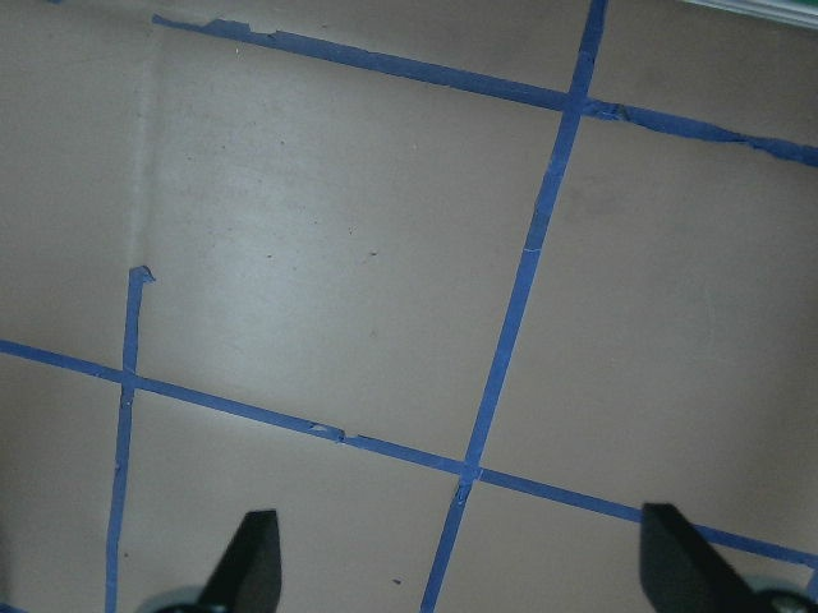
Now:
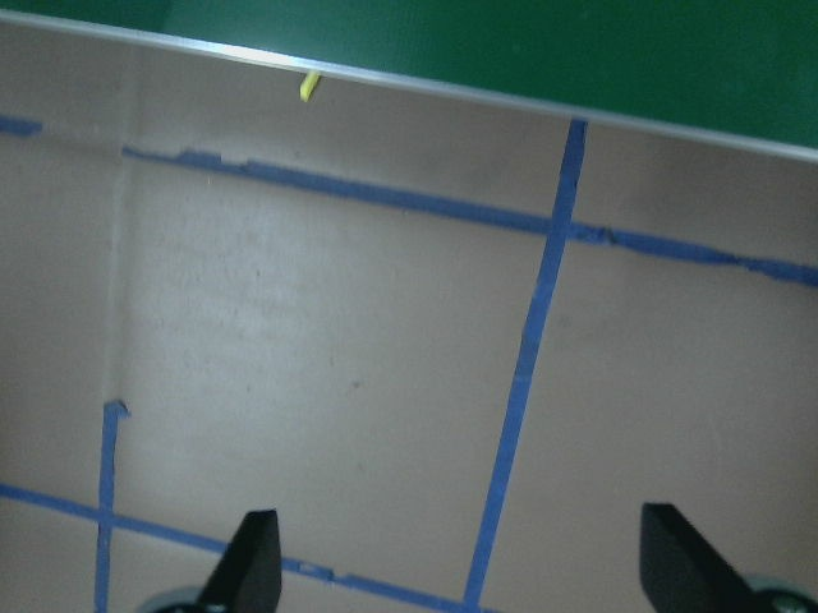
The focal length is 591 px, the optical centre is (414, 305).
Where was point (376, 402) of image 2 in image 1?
[391, 273]
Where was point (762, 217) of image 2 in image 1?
[768, 98]
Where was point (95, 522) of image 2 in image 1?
[118, 384]
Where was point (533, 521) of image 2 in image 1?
[533, 389]
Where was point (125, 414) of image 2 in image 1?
[150, 279]
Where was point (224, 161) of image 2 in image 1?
[253, 31]
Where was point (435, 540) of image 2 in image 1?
[440, 406]
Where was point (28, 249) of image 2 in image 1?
[58, 114]
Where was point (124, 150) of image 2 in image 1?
[155, 17]
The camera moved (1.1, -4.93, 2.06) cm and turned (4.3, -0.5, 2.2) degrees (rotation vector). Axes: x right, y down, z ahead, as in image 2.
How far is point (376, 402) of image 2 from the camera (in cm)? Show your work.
In image 1: (391, 273)
Lens distortion: small
Corrected for the turn = (391, 273) rotated by (-4.3, 0.5, -2.2) degrees = (396, 318)
Disparity in y = 318 - 402 = -84 px
Pixels from centre = 318 - 305 = 13 px
Depth = (focal length * move down - pixels from centre * move ahead) / disparity = (591 * (-4.93) - 13 * 2.06) / (-84) = (-2913.63 - 26.78) / (-84) = -2940.41 / (-84) = 35.0 cm
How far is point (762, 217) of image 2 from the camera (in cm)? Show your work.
In image 1: (768, 98)
Lens distortion: small
Corrected for the turn = (768, 98) rotated by (-4.3, 0.5, -2.2) degrees = (759, 133)
Disparity in y = 133 - 217 = -84 px
Pixels from centre = 133 - 305 = -172 px
Depth = (focal length * move down - pixels from centre * move ahead) / disparity = (591 * (-4.93) - (-172) * 2.06) / (-84) = (-2913.63 - (-354.32)) / (-84) = -2559.31 / (-84) = 30.5 cm
